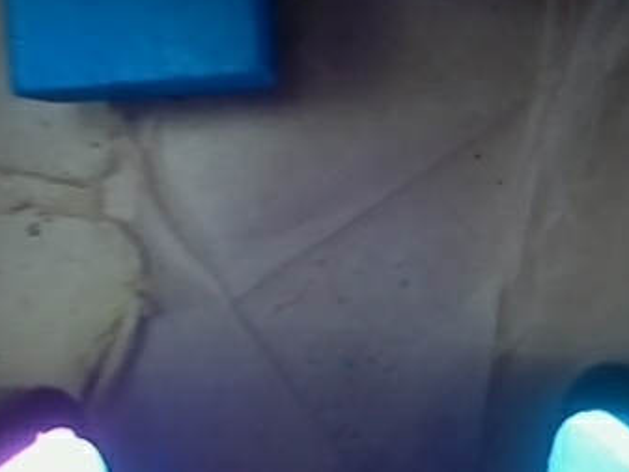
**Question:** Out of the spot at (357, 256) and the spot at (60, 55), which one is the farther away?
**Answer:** spot at (357, 256)

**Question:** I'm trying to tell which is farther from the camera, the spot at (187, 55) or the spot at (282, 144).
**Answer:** spot at (282, 144)

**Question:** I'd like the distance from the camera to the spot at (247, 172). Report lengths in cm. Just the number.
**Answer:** 8.8

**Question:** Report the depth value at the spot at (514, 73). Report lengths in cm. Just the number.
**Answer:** 8.6

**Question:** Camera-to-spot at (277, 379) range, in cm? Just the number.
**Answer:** 9.1

